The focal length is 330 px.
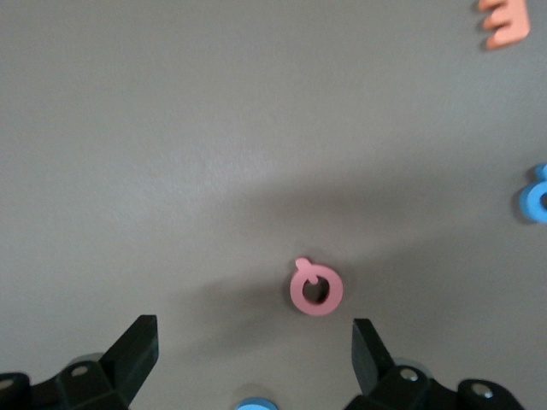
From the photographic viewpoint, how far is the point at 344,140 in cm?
20.9

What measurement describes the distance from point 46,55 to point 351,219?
225 mm

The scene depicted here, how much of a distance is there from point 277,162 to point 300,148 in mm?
17

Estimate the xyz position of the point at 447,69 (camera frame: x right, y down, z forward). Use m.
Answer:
(0.106, -0.086, 0.204)

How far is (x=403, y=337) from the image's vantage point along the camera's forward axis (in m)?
0.21

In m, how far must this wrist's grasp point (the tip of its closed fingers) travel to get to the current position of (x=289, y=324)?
0.06

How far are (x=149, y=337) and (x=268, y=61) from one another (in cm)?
17.1

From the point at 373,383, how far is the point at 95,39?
248mm

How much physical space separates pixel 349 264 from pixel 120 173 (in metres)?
0.16

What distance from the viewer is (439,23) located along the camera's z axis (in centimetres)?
20.2

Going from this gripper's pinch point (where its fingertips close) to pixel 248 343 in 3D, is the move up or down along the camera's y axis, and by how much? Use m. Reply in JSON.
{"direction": "down", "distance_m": 0.028}

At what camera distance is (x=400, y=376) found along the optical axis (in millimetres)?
103

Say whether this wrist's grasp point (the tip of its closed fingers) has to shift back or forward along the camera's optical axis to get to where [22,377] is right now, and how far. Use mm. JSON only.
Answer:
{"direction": "back", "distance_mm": 64}

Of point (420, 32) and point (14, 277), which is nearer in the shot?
point (420, 32)

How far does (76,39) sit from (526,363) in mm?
358

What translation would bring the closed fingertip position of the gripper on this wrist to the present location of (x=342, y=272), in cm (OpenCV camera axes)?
(5.3, -2.1, 5.0)

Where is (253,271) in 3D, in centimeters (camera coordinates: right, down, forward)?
(-1.5, 4.1, 21.6)

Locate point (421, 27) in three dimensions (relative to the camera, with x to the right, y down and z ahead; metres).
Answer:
(0.090, -0.112, 0.203)

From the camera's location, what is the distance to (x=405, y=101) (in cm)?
20.6

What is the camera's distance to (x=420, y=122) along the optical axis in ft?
0.68

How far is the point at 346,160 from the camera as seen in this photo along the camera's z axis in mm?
210

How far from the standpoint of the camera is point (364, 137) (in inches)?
8.21

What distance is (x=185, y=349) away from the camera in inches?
8.72
